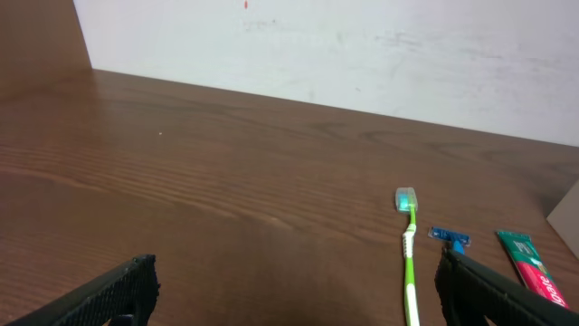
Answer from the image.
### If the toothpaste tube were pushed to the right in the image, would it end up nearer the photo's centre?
No.

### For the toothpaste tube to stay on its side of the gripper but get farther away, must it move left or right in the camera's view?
Right.

